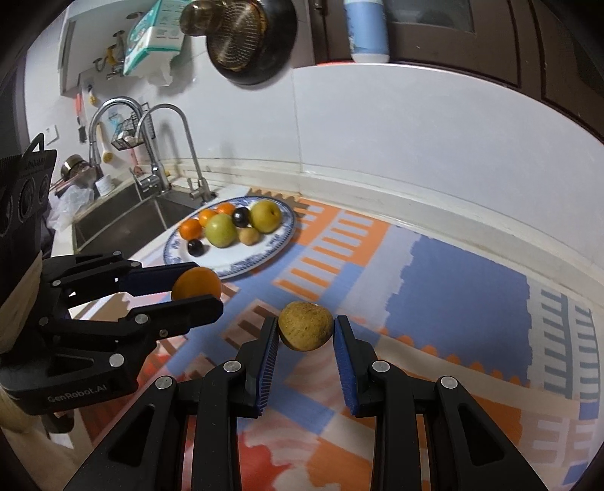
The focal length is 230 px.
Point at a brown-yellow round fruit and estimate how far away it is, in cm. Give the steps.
Location: (306, 327)
Edge pixels: (278, 326), (333, 326)
Apparent span = 333 - 278 = 55 px
Real span ≈ 2.7 cm
Distance from the camera = focal length · real span / apparent span = 230 · 2.7 / 55 = 11.3 cm
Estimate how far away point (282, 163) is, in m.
0.44
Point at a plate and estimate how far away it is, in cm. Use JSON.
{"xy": [264, 257], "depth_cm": 28.6}
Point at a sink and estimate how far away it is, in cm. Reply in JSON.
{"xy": [125, 223], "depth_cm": 51.1}
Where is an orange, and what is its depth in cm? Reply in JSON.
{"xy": [196, 283], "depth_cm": 12.4}
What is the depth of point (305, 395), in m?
0.17
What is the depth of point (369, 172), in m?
0.35
